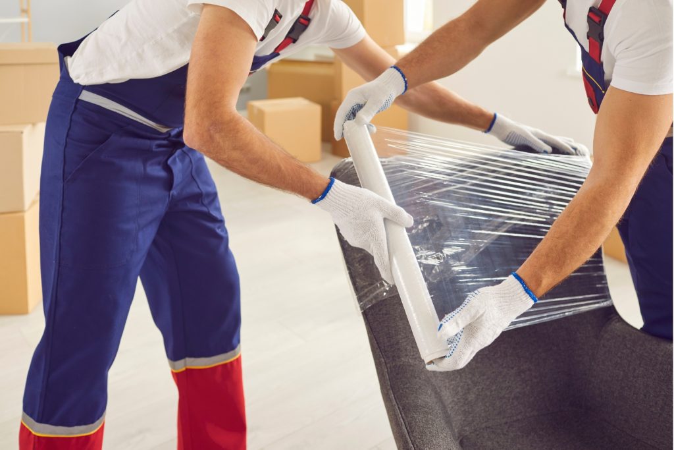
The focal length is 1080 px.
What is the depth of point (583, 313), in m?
2.356
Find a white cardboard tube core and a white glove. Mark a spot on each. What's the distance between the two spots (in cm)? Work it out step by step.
White cardboard tube core: at (398, 248), depth ≈ 199.5 cm
White glove: at (481, 321), depth ≈ 193.9 cm
Offset across the image ≈ 19.5 cm
Depth offset = 199.5 − 193.9 = 5.6 cm
Straight-line distance = √(offset across the image² + depth offset²) = √(19.5² + 5.6²) = 20.3 cm
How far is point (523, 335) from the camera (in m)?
2.338
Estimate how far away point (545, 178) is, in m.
2.387
